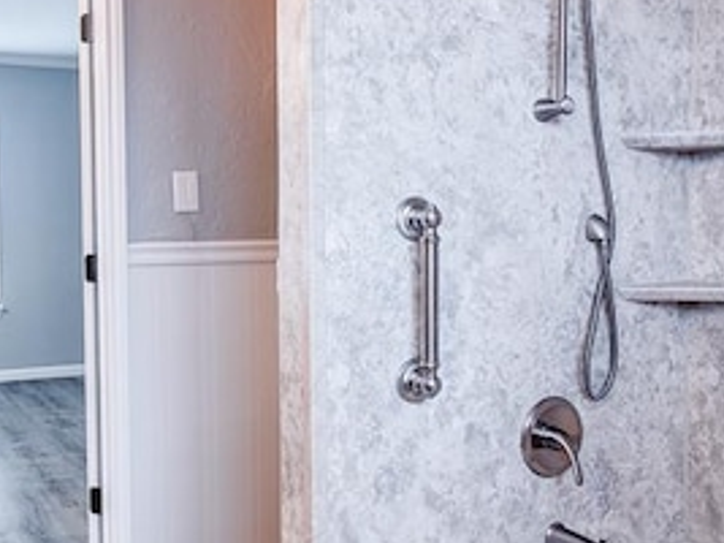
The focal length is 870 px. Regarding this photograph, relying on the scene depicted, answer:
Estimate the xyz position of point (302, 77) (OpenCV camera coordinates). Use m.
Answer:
(-0.11, -0.35, 1.56)

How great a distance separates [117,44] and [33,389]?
4.12 m

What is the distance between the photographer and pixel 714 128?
189 centimetres

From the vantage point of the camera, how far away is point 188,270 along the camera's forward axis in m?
2.74

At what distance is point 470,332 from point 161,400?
133 centimetres

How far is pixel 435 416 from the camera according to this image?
1692mm

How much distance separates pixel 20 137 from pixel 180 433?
4.20 metres

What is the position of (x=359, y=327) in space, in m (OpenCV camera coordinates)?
(-0.01, 0.10, 1.61)

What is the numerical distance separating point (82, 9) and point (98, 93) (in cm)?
29

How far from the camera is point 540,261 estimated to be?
179 centimetres

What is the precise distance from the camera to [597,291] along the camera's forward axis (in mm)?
1850

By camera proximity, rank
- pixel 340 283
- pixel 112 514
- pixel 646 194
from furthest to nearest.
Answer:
pixel 112 514
pixel 646 194
pixel 340 283

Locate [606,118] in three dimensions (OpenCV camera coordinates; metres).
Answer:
(0.51, -0.33, 1.87)

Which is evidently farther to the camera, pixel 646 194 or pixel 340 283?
pixel 646 194

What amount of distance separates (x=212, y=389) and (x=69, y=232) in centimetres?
411

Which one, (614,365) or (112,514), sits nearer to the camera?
(614,365)

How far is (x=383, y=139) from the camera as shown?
1.61 m

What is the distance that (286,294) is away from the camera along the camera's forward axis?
1.66 m

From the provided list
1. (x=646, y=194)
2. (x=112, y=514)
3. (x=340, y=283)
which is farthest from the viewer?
(x=112, y=514)

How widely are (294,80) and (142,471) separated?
1.56 metres

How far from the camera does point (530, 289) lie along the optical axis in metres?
1.78

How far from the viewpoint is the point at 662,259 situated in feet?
6.47
